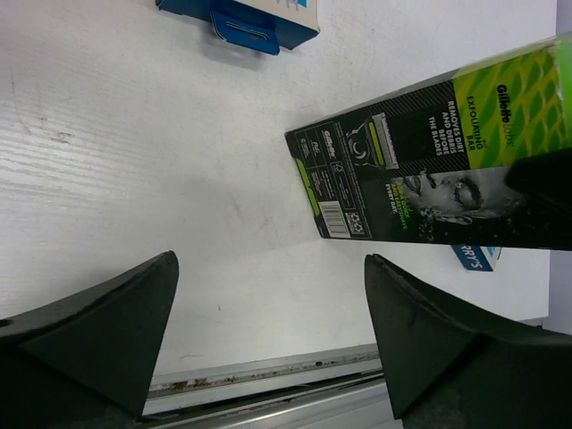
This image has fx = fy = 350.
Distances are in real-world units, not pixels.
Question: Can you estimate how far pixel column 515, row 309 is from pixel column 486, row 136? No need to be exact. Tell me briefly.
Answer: The distance is about 51cm.

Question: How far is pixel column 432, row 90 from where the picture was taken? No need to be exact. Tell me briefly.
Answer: That's 18cm.

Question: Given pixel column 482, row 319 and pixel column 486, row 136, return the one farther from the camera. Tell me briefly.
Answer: My answer is pixel column 486, row 136.

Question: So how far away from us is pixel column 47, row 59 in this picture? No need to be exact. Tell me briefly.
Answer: 19cm from the camera.

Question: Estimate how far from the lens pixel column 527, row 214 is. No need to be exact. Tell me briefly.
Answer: 17cm from the camera.

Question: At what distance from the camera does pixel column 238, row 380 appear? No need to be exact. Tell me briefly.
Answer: Somewhere near 26cm.

